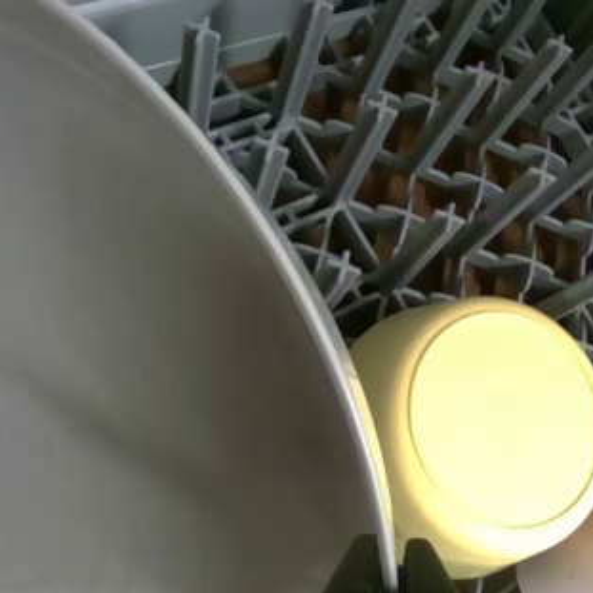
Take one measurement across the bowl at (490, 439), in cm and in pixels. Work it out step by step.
True size ~ 9.8 cm
Edge pixels: (462, 301), (521, 559)
Size in the image = sqrt((521 - 462)**2 + (559 - 301)**2) = 265 px
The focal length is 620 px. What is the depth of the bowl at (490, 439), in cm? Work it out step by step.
Depth = focal length * true size / size in the image = 620 * 9.8 / 265 = 22.9 cm
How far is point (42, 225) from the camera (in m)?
0.112
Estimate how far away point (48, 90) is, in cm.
9.7
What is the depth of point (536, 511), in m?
0.225
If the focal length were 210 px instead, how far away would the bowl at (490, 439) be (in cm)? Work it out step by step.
Depth = focal length * true size / size in the image = 210 * 9.8 / 265 = 7.8 cm
